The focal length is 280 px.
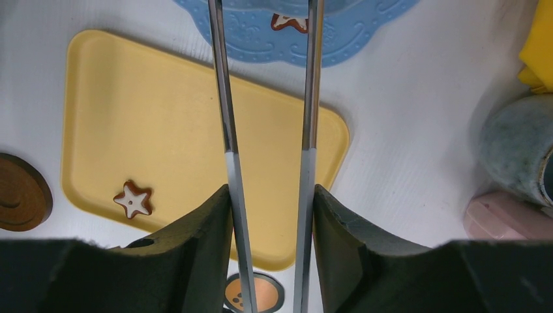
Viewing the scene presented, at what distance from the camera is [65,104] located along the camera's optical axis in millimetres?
312

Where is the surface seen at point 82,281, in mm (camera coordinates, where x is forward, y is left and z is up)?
(35, 24, -16)

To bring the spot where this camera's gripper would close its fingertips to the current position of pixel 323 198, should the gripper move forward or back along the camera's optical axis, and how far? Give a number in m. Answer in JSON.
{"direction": "back", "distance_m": 0.032}

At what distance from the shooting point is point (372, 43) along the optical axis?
27.3 cm

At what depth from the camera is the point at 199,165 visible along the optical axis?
0.332 m

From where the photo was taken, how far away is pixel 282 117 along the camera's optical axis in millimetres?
305

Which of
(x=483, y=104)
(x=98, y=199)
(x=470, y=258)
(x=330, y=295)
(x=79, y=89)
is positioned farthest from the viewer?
(x=98, y=199)

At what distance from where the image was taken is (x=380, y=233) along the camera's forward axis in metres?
0.082

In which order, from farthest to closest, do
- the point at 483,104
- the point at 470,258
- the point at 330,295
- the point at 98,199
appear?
1. the point at 98,199
2. the point at 483,104
3. the point at 330,295
4. the point at 470,258

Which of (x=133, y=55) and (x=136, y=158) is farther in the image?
(x=136, y=158)

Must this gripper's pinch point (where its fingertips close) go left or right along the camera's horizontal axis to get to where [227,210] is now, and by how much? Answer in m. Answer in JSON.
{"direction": "left", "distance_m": 0.018}

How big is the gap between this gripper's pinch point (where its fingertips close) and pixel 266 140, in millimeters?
169

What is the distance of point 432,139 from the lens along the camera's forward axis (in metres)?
0.302

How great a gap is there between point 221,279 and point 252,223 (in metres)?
0.251

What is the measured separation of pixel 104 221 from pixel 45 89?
0.575 feet

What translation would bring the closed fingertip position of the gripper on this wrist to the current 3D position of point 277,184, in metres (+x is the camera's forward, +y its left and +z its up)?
(0.183, -0.004, -0.015)

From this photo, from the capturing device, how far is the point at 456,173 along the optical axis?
1.026 feet

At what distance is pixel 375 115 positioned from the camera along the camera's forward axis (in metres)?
0.297

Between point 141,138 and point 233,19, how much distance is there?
168 mm

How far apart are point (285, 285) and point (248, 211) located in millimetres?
125

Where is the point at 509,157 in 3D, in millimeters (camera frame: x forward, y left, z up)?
(239, -200, 0)

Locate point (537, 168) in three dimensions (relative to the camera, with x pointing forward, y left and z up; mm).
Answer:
(219, -206, -9)

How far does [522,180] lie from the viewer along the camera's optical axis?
23.3 centimetres

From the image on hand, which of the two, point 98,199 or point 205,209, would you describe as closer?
point 205,209

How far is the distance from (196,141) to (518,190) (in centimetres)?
31.6

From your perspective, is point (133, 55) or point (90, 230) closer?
point (133, 55)

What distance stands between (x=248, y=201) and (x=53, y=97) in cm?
25.3
